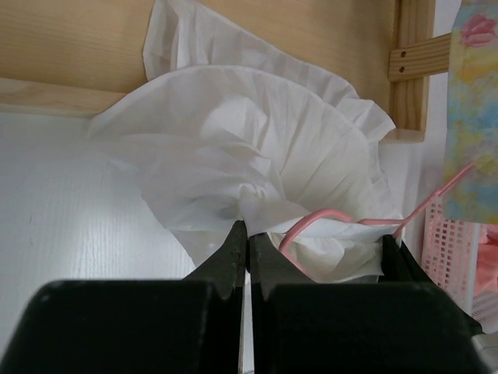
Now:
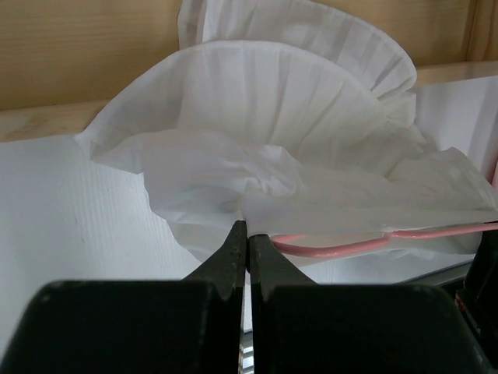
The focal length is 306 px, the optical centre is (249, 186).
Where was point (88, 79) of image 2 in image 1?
[82, 77]
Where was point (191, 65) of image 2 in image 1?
[180, 80]
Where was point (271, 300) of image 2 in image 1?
on the gripper
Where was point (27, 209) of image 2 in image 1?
out of view
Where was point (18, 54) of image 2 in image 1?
[21, 41]
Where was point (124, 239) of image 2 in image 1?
[80, 249]
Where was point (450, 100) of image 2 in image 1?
[384, 159]
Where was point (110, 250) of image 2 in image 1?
[61, 260]
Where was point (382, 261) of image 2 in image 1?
hidden
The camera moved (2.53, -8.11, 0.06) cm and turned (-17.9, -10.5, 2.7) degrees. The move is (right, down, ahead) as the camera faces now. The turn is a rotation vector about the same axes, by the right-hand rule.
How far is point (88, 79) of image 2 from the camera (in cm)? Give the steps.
Match in image 1: (82, 77)
Lens distortion: small
Without the rotation = (82, 77) rotated by (17.9, 10.5, -2.7) degrees = (120, -24)
Parallax in y = -24 - 79 = -103 px
Pixels from centre = -24 - 186 = -210 px
Depth = (focal length · move down - pixels from centre · move ahead) / parallax = (306 · (-8.11) - (-210) · 0.06) / (-103) = (-2481.66 - (-12.6)) / (-103) = -2469.06 / (-103) = 24.0 cm
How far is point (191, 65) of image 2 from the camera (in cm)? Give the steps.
Match in image 1: (180, 80)
Lens distortion: small
Without the rotation = (180, 80) rotated by (17.9, 10.5, -2.7) degrees = (223, -37)
Parallax in y = -37 - 65 = -102 px
Pixels from centre = -37 - 186 = -223 px
Depth = (focal length · move down - pixels from centre · move ahead) / parallax = (306 · (-8.11) - (-223) · 0.06) / (-102) = (-2481.66 - (-13.38)) / (-102) = -2468.28 / (-102) = 24.2 cm
